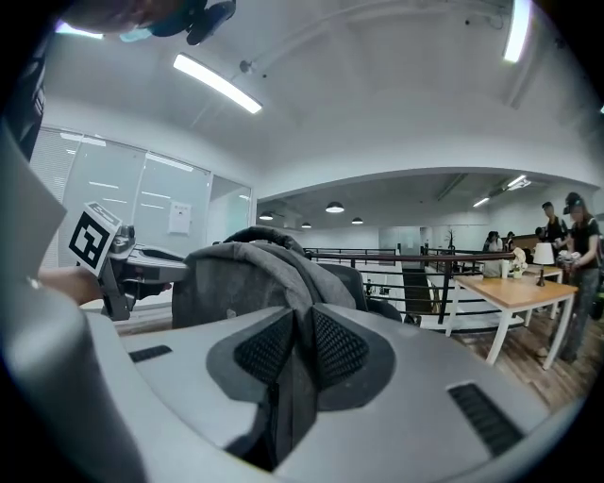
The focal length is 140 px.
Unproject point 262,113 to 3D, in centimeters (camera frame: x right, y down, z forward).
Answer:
(-79.7, -234.8, 213.6)

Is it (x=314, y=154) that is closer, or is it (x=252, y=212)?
(x=314, y=154)

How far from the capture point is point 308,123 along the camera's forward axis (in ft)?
8.261

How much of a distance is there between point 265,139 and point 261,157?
18.15 inches

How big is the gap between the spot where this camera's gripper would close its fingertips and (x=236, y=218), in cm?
327.9

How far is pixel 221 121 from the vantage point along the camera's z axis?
2047 millimetres

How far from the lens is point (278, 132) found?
2669 mm

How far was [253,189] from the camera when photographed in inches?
118.55

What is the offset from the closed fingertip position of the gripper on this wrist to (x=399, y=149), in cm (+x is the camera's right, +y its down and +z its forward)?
(137.2, -132.2, 153.0)

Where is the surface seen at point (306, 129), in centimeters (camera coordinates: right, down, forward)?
(2.8, -224.2, 254.8)

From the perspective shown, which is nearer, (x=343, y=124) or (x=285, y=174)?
(x=343, y=124)

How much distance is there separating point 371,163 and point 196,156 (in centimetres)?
287.0

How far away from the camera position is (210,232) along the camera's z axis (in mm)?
2784

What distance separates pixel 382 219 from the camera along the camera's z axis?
17.561ft

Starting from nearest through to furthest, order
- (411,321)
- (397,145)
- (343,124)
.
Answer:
(411,321), (397,145), (343,124)

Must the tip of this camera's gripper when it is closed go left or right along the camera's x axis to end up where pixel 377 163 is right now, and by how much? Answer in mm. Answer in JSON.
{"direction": "right", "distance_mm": 1058}

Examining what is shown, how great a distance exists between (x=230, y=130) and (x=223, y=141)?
1.093 feet

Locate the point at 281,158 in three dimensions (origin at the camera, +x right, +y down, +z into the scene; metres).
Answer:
(-0.510, -1.730, 2.882)

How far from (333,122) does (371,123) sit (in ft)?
2.379

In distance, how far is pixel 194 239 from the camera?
197.2 centimetres

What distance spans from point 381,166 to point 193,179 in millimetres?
2948

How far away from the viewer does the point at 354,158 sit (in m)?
2.011

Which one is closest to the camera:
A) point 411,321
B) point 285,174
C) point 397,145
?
point 411,321

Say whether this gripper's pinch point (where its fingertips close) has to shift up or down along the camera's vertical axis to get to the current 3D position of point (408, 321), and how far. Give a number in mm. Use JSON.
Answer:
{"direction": "down", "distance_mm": 901}

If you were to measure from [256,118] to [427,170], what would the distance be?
304.7 centimetres

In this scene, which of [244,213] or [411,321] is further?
[244,213]

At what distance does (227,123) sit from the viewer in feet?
7.028
